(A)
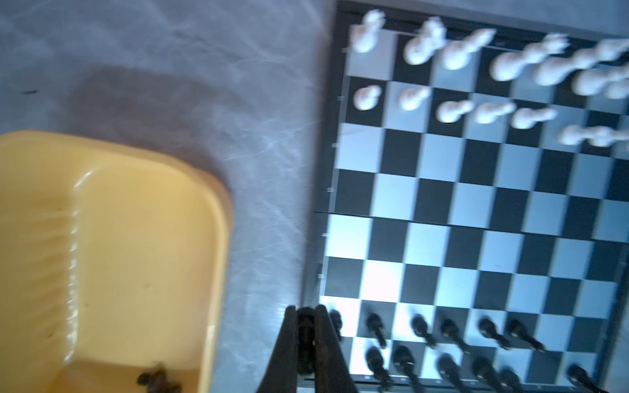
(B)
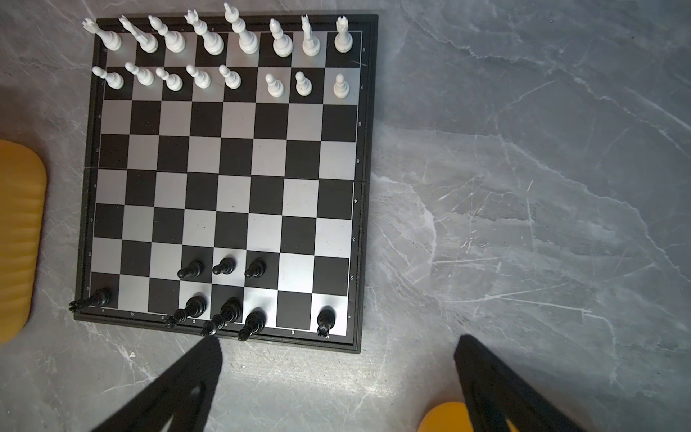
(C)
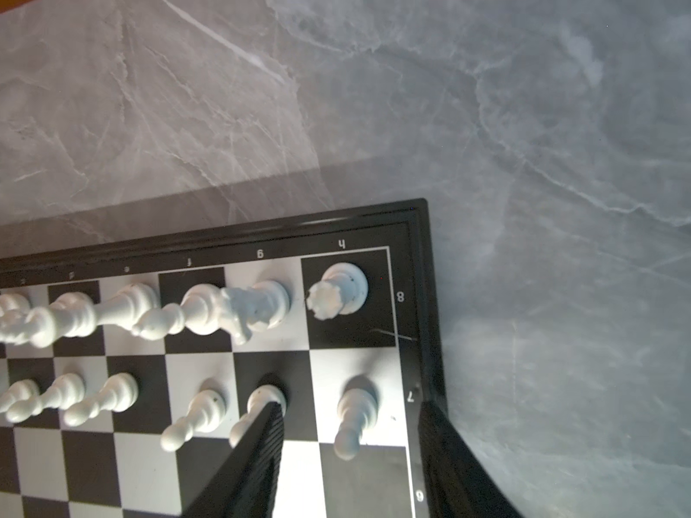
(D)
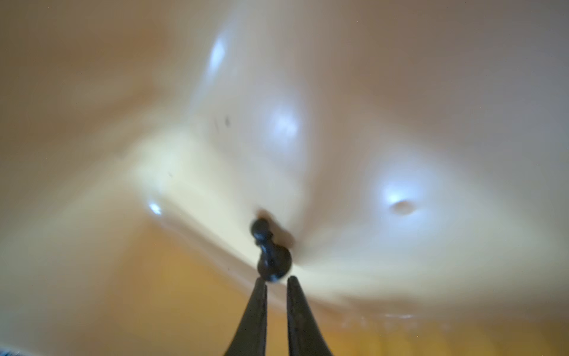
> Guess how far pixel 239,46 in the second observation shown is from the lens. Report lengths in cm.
Estimated at 25.7 cm.
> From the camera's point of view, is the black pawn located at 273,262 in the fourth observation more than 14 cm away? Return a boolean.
false
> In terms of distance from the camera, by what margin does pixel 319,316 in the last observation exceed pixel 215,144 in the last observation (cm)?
7.1 cm.
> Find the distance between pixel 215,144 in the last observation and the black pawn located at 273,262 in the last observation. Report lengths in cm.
They're about 6.0 cm apart.
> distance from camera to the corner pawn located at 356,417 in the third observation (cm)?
About 10.5 cm.
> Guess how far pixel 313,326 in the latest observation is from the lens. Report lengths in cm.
It's roughly 6.5 cm from the lens.
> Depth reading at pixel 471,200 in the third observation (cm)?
Roughly 12.0 cm.
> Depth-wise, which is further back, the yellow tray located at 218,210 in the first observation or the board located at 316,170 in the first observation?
I think the board.
